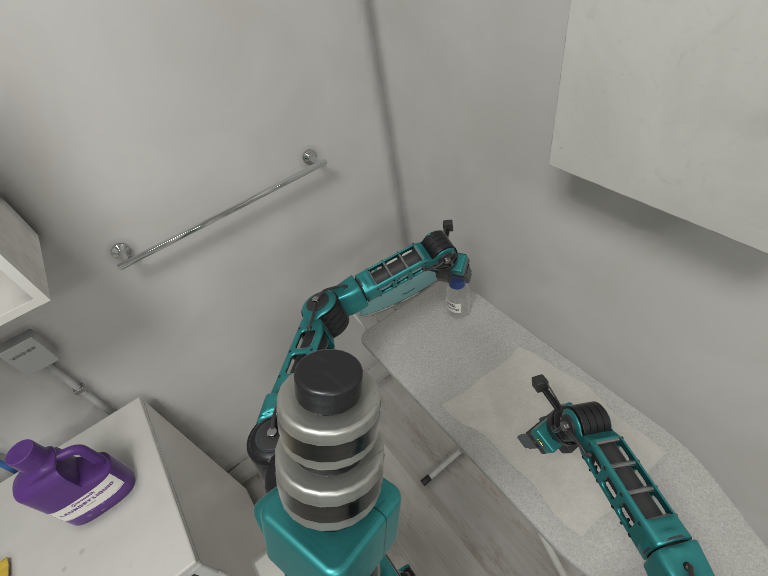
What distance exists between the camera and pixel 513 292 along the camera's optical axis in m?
1.316

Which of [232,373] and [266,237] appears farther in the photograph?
[232,373]

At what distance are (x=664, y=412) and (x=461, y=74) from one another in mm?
967

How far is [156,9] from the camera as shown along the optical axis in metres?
0.884

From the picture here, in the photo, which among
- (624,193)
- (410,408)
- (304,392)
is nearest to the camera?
(304,392)

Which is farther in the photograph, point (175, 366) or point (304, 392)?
point (175, 366)

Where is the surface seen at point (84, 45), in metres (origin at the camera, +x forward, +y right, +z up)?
(0.846, -0.596, 0.483)

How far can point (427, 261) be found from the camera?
0.935m

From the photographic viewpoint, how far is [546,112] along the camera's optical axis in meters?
0.871

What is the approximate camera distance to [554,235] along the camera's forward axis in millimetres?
1041

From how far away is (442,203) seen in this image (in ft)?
4.504

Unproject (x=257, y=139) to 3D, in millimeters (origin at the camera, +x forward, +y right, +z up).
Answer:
(1154, -343, 403)

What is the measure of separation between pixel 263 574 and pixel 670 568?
0.508 meters

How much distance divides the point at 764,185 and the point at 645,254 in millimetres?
372

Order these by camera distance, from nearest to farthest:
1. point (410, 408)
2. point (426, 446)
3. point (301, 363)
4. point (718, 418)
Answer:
point (301, 363) → point (718, 418) → point (426, 446) → point (410, 408)

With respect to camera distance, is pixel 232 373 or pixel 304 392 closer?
pixel 304 392

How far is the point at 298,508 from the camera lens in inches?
14.51

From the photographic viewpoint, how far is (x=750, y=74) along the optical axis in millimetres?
458

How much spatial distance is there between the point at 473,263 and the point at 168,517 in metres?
1.109

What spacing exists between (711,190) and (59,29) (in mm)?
1139

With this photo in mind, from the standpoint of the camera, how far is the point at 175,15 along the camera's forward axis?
90.8 cm

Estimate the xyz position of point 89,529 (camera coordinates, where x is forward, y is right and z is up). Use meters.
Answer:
(1.045, -0.724, -0.594)

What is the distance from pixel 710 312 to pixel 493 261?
0.591 meters
